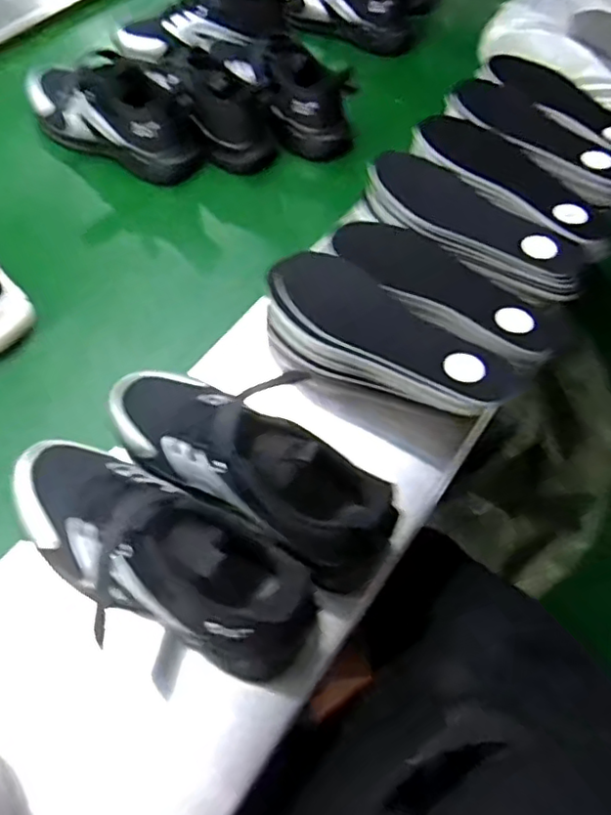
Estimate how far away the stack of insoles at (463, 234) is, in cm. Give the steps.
Endpoints: (369, 171), (580, 287)
Physical size ~ 24.2 cm
Size in the image = sqrt((580 - 369)**2 + (287 - 171)**2) = 241 px
Focal length ~ 620 px
Depth = focal length * physical size / size in the image = 620 * 24.2 / 241 = 62.3 cm
